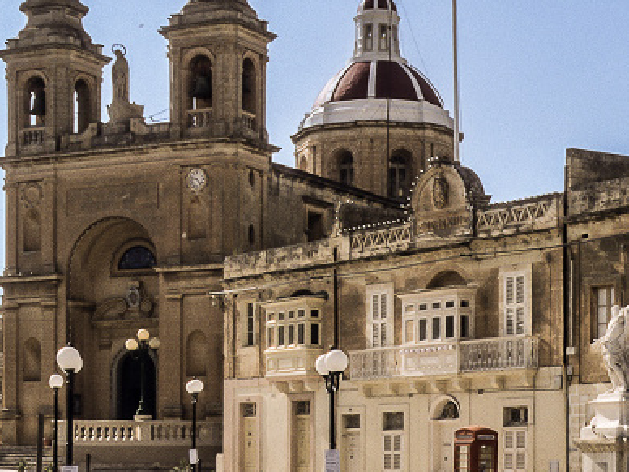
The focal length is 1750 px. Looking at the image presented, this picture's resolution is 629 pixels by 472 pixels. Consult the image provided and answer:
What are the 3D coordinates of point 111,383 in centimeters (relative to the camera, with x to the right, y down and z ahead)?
(-757, 549, 6500)

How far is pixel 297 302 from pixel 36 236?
17380 millimetres

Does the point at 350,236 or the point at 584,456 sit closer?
the point at 584,456

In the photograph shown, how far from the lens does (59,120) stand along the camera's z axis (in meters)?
64.3

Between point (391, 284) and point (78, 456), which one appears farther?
point (78, 456)

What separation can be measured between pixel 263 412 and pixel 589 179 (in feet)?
49.5

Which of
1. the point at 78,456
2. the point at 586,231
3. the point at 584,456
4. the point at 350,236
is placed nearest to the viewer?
the point at 584,456

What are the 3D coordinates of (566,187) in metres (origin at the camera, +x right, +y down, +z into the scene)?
(6.03, -1.16, 41.90)

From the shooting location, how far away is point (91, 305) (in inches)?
2558

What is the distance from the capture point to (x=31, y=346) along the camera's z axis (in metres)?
64.6

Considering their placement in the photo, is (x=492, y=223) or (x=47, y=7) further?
(x=47, y=7)

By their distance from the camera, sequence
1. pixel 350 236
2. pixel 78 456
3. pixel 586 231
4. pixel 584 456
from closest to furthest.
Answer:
pixel 584 456
pixel 586 231
pixel 350 236
pixel 78 456

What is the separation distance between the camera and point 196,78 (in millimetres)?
62615

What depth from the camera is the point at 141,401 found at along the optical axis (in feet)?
191

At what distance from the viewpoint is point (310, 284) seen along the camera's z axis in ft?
168

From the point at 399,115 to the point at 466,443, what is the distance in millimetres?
33613

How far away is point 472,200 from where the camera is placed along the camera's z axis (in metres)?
44.9

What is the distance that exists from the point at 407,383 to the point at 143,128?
19924 millimetres

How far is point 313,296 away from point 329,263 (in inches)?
41.1

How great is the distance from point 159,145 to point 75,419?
10178 mm

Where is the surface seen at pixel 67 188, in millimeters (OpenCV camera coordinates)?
(-9061, -1723, 63915)

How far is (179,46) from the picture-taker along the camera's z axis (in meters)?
62.6

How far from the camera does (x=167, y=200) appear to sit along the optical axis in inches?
2425
